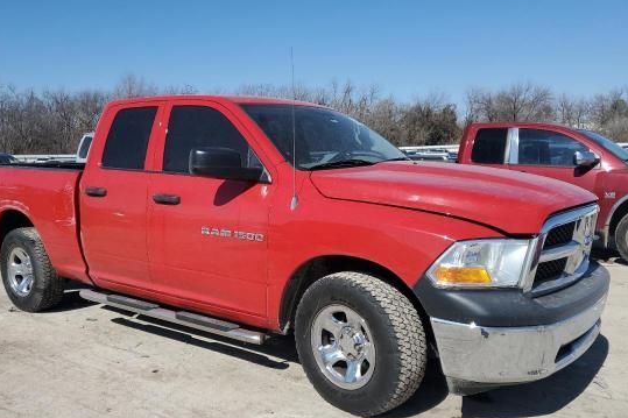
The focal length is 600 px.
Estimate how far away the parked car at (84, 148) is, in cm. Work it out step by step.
Edge pixels: (88, 132), (79, 161)
True size ≈ 31.7 cm
Size in pixels = √((88 − 79)² + (161 − 132)²) = 30 px
Distance from the camera = focal length × true size ÷ size in pixels = 600 × 31.7 ÷ 30 = 634.0 cm
